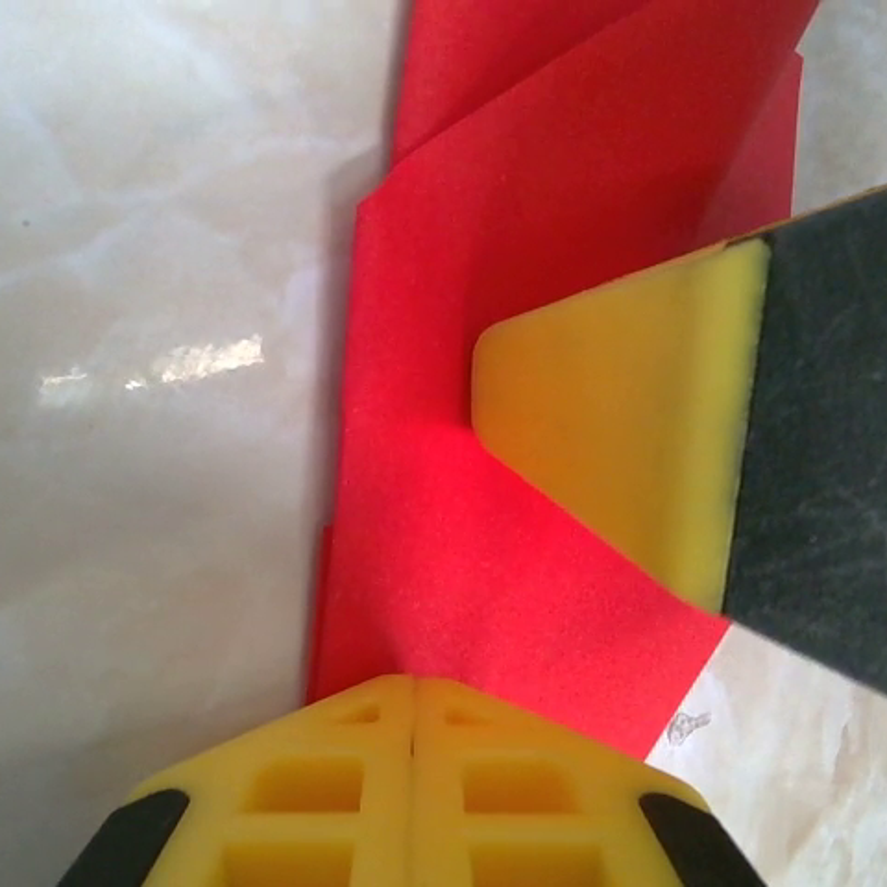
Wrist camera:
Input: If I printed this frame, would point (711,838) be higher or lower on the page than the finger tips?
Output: Lower.
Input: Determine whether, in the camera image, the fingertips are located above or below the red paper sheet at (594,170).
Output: Below.
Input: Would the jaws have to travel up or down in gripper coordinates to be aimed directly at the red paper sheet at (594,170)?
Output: Up.
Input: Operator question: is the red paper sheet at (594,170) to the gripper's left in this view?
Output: Nope.
